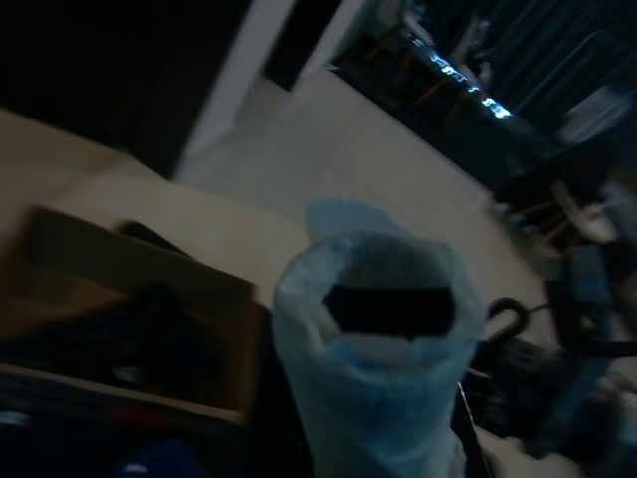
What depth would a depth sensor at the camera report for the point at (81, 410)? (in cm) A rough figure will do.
57 cm
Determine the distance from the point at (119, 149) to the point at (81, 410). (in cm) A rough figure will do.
68 cm
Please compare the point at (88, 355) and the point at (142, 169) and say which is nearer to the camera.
the point at (88, 355)
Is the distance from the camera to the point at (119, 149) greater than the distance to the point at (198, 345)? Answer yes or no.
yes
